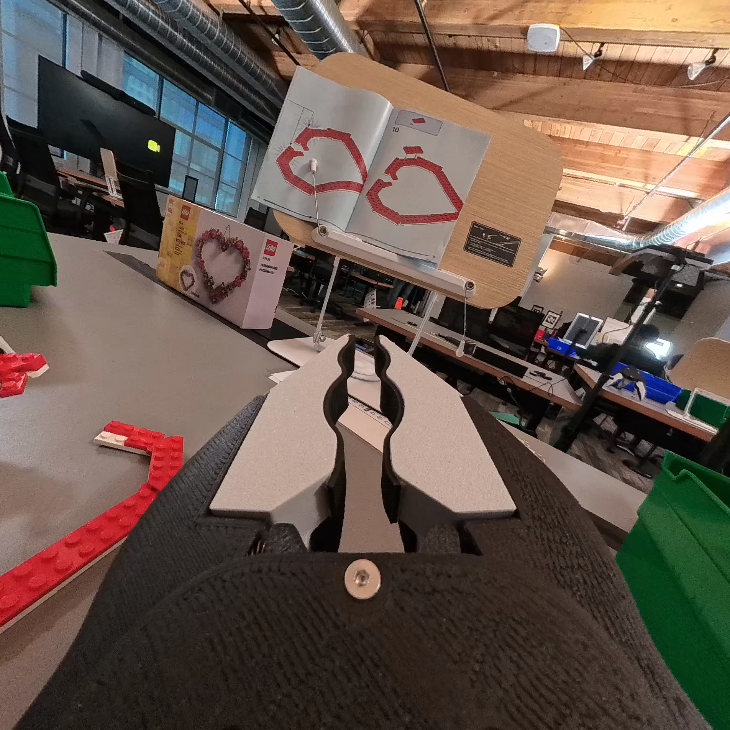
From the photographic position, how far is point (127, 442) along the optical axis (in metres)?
0.189

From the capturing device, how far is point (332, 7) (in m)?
2.664

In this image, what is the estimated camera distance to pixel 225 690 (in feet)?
0.130

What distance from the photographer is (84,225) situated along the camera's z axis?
9.511ft

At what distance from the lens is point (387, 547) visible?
0.191 metres

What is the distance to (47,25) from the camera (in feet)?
14.221

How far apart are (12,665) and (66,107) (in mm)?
6382

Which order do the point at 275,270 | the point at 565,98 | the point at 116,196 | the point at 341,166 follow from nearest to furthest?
1. the point at 341,166
2. the point at 275,270
3. the point at 116,196
4. the point at 565,98

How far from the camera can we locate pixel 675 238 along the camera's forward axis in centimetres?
434.8

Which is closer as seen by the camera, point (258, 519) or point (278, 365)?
point (258, 519)

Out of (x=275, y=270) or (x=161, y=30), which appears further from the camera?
(x=161, y=30)

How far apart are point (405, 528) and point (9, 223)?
41.1 centimetres

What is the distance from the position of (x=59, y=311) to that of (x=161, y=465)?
0.273 m

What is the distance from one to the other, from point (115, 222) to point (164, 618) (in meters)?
4.061

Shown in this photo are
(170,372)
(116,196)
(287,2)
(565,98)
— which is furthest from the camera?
(565,98)

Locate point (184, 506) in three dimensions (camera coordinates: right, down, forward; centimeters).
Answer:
(-3.8, 3.0, 6.5)

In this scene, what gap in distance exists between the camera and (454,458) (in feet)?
0.248

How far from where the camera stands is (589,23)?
2.344m

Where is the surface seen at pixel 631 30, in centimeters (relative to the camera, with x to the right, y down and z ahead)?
(194.1, -243.5, 224.9)

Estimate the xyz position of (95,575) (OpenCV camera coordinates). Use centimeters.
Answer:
(-11.3, 8.9, 13.0)

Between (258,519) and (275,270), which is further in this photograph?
(275,270)

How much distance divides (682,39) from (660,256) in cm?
241.8
